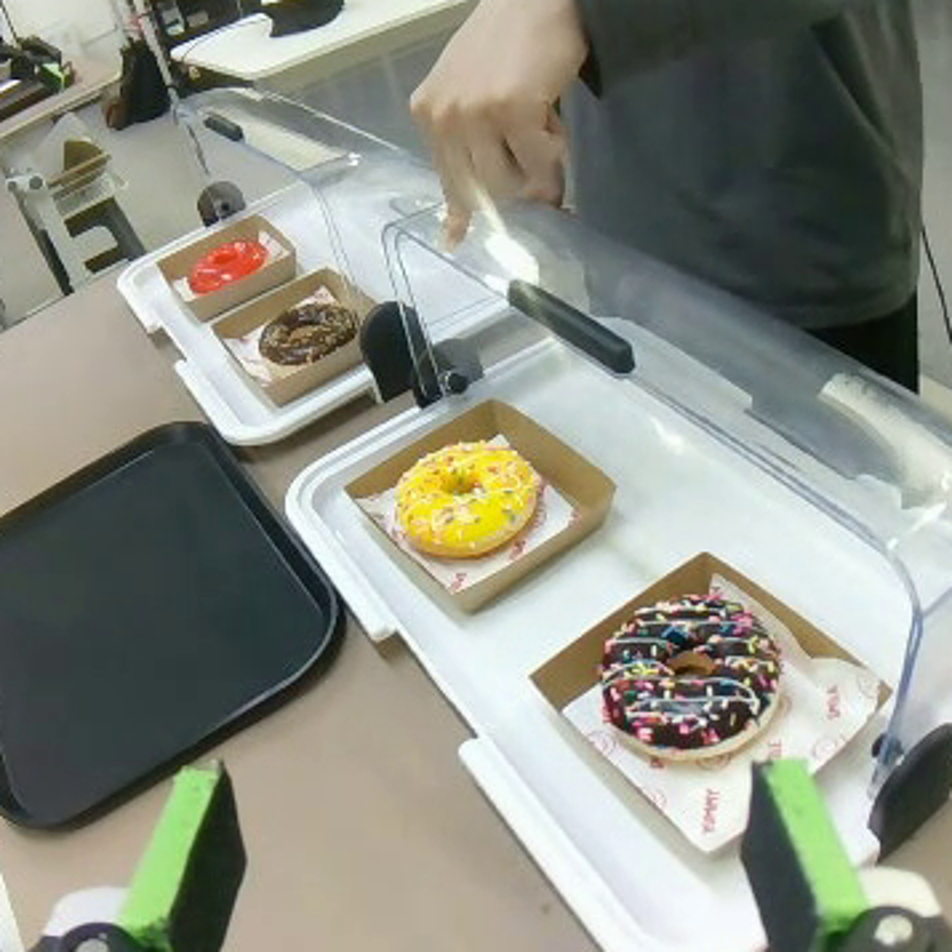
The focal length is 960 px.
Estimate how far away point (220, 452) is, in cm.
75.3
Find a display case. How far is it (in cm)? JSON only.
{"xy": [758, 454], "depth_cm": 35.1}
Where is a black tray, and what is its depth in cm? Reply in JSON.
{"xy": [137, 612], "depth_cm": 64.9}
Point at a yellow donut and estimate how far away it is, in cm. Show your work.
Location: (468, 494)
Edges: (396, 500), (537, 500)
Span in the image = 537 - 396 = 141 px
Physical span ≈ 8.9 cm
Depth = focal length · physical span / span in the image = 960 · 8.9 / 141 = 60.6 cm
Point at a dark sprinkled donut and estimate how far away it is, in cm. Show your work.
Location: (694, 665)
Edges: (601, 676), (780, 676)
Span in the image = 780 - 601 = 179 px
Physical span ≈ 8.9 cm
Depth = focal length · physical span / span in the image = 960 · 8.9 / 179 = 47.7 cm
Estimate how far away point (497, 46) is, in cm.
44.1
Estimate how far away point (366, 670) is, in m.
0.563
